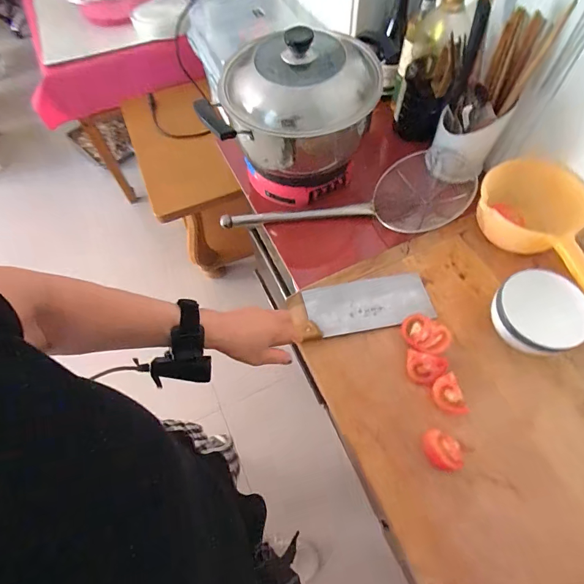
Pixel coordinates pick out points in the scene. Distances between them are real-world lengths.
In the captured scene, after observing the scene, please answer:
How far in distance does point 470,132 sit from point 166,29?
108.9cm

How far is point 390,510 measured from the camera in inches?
19.88

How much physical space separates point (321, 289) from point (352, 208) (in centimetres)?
23.6

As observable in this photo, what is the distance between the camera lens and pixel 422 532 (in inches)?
19.13

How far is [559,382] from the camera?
0.569m

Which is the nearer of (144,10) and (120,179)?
(144,10)

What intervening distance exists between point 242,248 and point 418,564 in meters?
1.179

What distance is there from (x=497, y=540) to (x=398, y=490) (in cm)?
13.5

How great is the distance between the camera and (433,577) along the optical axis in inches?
18.25

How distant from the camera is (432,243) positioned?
2.350 feet

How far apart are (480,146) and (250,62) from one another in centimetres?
48.8

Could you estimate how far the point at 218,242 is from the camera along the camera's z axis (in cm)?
142.8

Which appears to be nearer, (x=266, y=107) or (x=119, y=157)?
(x=266, y=107)

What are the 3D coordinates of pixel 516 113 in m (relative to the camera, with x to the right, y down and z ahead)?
(0.441, -0.351, 0.723)

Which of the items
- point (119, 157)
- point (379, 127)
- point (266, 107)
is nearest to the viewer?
point (266, 107)

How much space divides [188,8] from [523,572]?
1.463 m

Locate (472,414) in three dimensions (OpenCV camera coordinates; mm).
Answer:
(273, 186, 558)

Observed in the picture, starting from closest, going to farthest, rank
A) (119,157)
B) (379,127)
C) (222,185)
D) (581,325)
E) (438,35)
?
1. (581,325)
2. (438,35)
3. (379,127)
4. (222,185)
5. (119,157)

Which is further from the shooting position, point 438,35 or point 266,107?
point 438,35

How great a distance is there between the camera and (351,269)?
686 mm

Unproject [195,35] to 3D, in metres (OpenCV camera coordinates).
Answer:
(-0.289, -0.771, 1.104)

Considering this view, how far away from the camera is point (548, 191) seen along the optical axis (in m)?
0.612

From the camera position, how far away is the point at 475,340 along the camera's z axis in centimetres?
60.7
